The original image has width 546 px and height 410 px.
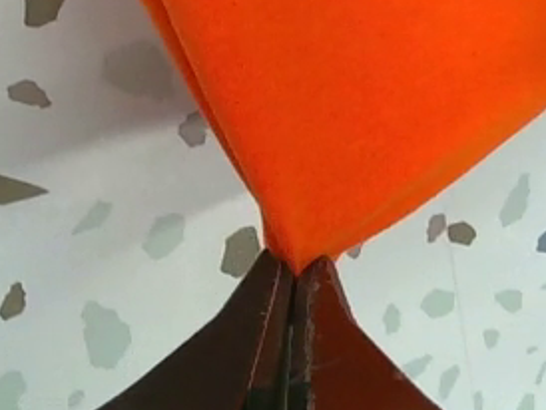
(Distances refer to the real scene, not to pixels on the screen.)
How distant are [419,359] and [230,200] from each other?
0.104 metres

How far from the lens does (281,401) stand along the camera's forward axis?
8.7 centimetres

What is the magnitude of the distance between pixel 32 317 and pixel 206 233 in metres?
0.051

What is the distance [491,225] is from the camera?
0.910 ft

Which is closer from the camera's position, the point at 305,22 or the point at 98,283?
the point at 305,22

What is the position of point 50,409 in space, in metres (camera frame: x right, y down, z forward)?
(-0.061, 0.056, 0.225)

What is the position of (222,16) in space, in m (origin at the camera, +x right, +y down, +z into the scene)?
(-0.012, -0.044, 0.182)

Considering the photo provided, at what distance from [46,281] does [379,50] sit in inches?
4.18

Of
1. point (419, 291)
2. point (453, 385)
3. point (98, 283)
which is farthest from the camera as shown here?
point (453, 385)

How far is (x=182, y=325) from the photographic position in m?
0.234

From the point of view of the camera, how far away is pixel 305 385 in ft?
0.284

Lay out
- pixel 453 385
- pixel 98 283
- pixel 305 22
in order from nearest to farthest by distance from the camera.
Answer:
pixel 305 22 < pixel 98 283 < pixel 453 385

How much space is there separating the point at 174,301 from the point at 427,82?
0.313 ft

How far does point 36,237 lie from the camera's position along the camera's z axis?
20.6cm

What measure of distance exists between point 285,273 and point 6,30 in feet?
0.323

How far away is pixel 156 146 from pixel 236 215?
0.034 m

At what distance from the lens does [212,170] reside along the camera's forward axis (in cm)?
22.1

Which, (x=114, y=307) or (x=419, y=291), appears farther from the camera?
(x=419, y=291)

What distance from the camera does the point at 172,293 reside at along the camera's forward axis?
229 mm

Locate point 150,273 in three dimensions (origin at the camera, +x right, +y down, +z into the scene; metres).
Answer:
(-0.034, 0.019, 0.224)

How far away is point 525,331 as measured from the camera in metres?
0.306

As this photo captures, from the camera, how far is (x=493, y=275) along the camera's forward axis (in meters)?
0.287

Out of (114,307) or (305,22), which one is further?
(114,307)
